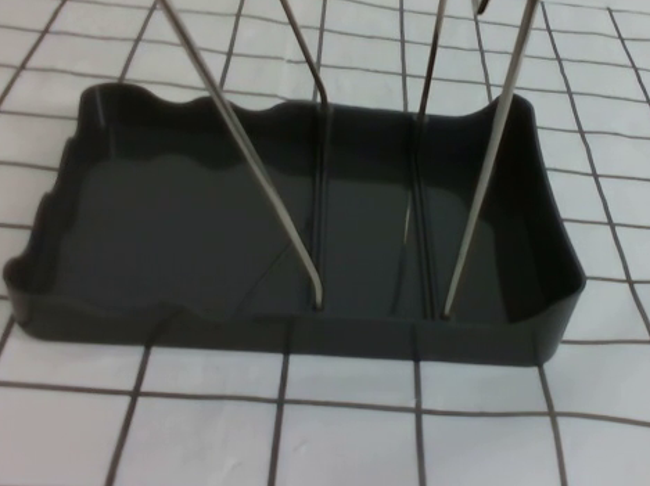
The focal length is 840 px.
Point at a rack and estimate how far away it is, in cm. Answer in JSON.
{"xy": [162, 198], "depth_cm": 36.5}
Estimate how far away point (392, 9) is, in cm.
52.9
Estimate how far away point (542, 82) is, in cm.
49.6
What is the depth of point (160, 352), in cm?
30.5
